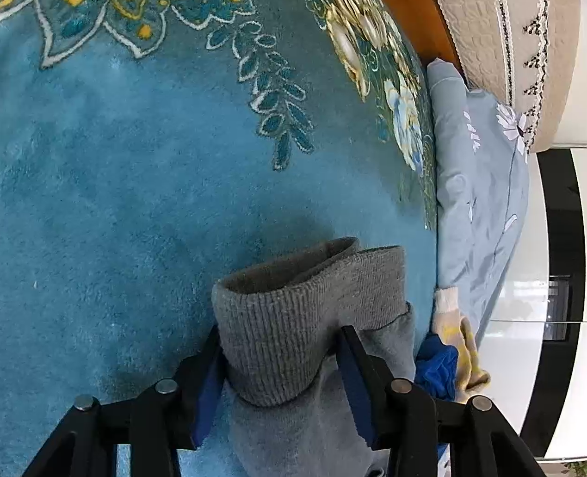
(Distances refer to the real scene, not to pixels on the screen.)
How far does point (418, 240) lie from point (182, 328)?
0.410 m

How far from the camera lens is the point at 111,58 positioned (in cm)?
7.4

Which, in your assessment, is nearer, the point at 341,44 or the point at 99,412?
the point at 99,412

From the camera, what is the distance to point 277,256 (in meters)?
0.147

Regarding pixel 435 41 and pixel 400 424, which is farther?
pixel 435 41

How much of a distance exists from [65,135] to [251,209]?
0.292 ft

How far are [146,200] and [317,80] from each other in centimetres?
16.8

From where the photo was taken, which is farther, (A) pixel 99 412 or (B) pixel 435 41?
(B) pixel 435 41

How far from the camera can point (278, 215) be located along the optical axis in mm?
150

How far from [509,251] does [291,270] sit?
1124mm

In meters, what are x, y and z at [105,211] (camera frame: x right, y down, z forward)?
(-0.061, -0.010, 0.078)

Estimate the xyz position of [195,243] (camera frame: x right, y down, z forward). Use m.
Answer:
(-0.039, 0.002, 0.107)

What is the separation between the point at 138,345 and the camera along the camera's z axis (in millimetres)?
83

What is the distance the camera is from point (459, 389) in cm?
42.0

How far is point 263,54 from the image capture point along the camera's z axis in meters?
0.145

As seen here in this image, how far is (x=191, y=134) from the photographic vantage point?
0.349 ft

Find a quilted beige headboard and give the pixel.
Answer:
(504, 11)

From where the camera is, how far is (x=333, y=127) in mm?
210
